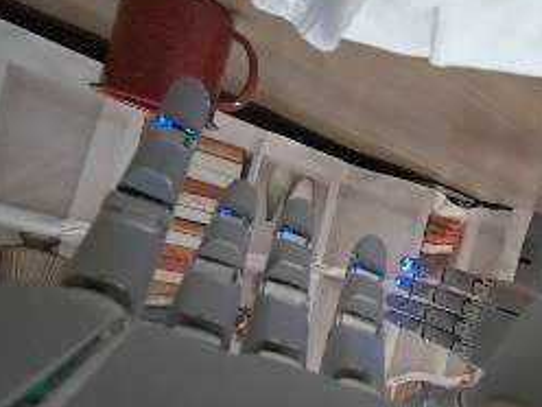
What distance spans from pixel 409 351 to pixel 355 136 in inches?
18.70

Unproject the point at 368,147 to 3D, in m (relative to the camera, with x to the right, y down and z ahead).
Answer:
(0.163, -0.083, 0.780)

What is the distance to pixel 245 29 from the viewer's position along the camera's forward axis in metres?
0.413

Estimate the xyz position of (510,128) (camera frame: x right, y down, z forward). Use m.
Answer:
(0.219, -0.064, 0.412)

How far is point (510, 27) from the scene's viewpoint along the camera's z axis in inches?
7.03

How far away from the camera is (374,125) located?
609mm

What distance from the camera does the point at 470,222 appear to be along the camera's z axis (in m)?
1.017

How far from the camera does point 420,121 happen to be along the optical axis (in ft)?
1.652

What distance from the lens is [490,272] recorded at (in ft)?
3.464

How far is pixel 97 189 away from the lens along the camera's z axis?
65.9 centimetres

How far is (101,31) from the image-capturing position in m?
0.626

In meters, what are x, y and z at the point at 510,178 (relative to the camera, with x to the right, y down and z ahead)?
(0.342, -0.034, 0.642)

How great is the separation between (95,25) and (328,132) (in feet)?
1.144

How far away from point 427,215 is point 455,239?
0.369 feet

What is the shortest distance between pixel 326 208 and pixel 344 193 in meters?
0.043

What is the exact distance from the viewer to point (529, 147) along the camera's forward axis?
0.445 metres
